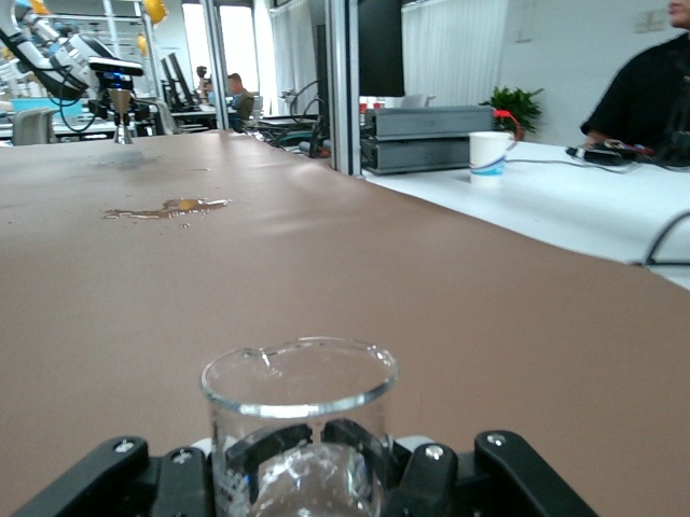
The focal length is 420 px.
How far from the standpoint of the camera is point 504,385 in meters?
0.230

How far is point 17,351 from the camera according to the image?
0.274 meters

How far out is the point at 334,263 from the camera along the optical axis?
1.302 ft

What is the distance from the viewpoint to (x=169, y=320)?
0.306 meters

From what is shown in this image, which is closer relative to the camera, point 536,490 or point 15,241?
point 536,490

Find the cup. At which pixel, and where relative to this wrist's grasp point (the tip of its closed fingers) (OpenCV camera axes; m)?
(298,416), offset (-0.001, -0.022, -0.063)

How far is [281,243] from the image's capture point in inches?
17.79

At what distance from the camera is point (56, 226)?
53.5 centimetres

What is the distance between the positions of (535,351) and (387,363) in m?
0.129

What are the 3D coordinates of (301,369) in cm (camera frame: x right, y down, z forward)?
(-1.9, 4.5, 16.9)

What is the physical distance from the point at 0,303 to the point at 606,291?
48.9 centimetres

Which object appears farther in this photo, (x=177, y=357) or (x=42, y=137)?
(x=42, y=137)

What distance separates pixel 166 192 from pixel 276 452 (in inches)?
26.80

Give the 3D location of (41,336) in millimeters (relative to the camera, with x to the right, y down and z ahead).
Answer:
(-215, 54, 290)

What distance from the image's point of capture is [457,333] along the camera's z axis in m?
0.280

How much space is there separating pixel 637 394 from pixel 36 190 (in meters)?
0.911

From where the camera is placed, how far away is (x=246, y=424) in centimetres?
9.8

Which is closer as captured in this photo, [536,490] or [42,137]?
[536,490]
